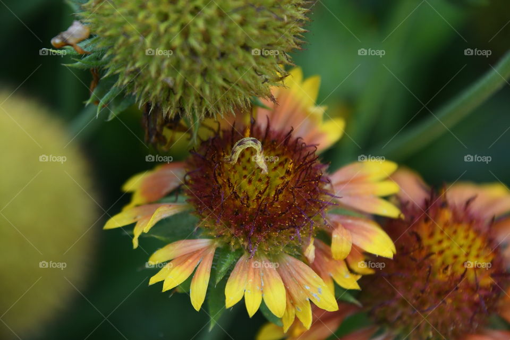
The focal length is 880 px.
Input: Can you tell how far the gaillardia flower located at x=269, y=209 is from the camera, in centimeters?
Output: Estimated at 18.2 centimeters.
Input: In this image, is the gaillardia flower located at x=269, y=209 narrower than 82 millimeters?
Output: Yes.
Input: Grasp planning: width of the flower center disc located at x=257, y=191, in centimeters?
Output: I'd put it at 3.0 centimeters.
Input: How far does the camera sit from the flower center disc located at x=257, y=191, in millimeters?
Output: Its depth is about 182 millimeters.
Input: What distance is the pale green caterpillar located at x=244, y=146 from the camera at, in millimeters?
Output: Maybe 175 millimeters.
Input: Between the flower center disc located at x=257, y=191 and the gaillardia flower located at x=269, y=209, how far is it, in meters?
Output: They're about 0.004 meters apart.
